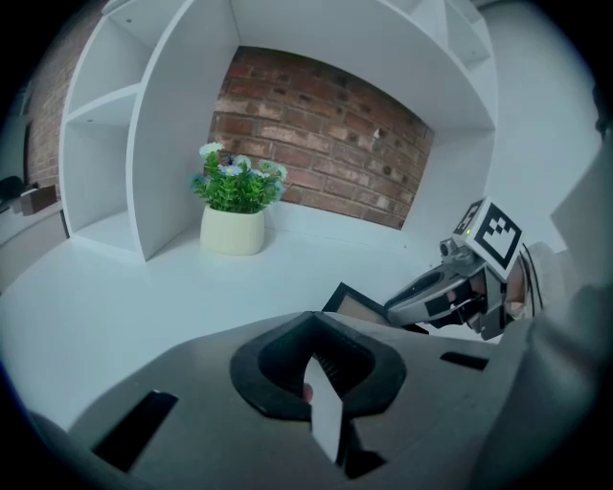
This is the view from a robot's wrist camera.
> Report the depth value at the plant at (235, 206). (Unit: cm) Format: JSON
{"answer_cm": 23.0}
> Depth of the surface at (174, 251) from the viewer? (Unit: cm) Format: JSON
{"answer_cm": 20.0}
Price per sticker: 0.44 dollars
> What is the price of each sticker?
Each sticker costs 0.44 dollars.
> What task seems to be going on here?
A gripper seems to be handling a dark-edged object on the white surface.
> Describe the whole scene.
A wide-angle camera looks over a gripper toward a white desk with built-in shelves and a brick-patterned back. A pot of flowers with green leaves stands on the desk, and another gripper with a black and white marker reaches in from the right near a dark-edged object.
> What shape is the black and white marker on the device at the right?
The marker is square.
> need distance the surface at (349, 135) to the plant at (235, 206)
(Unit: cm) Format: JSON
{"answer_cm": 41.5}
> In three-dimensional space, how far apart are the surface at (264, 164) and the surface at (366, 202)? (Unit: cm) Format: JSON
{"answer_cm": 39.0}
